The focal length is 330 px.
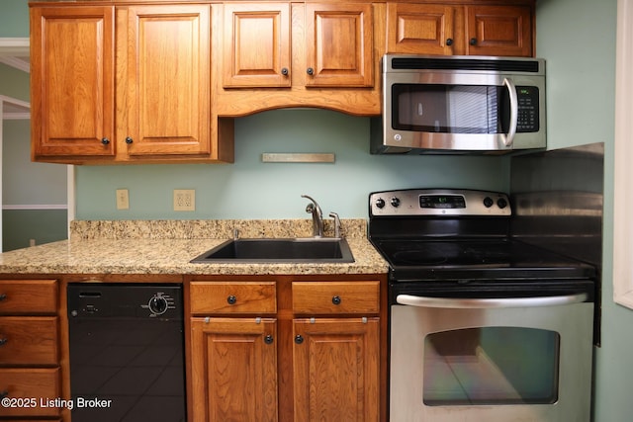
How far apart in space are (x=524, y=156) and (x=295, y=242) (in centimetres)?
126

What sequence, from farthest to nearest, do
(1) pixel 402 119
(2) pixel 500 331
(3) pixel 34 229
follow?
1. (3) pixel 34 229
2. (1) pixel 402 119
3. (2) pixel 500 331

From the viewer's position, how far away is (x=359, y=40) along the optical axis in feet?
4.90

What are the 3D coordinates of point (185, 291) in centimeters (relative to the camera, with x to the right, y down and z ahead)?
(-50, 30, 124)

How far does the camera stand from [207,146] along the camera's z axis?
1.53 m

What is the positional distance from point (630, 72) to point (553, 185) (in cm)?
53

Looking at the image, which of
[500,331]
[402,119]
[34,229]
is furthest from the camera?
[34,229]

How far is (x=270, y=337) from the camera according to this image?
1221 millimetres

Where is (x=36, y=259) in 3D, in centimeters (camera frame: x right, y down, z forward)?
(-112, 19, 131)

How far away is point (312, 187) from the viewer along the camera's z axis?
184cm

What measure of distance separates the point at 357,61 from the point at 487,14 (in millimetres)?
645

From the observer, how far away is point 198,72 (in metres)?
1.51

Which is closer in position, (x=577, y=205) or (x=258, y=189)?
(x=577, y=205)

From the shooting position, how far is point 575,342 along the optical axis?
1.19 m

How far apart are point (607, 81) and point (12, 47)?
283 cm

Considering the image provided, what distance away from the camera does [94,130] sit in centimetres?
153

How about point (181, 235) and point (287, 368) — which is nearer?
point (287, 368)

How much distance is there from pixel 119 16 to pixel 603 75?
2005mm

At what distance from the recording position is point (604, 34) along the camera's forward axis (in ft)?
3.74

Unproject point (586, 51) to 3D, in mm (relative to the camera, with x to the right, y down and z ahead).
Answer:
(1007, -595, 1226)

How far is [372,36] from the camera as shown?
1496 millimetres

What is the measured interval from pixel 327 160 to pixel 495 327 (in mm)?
1109

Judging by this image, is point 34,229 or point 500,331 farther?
point 34,229
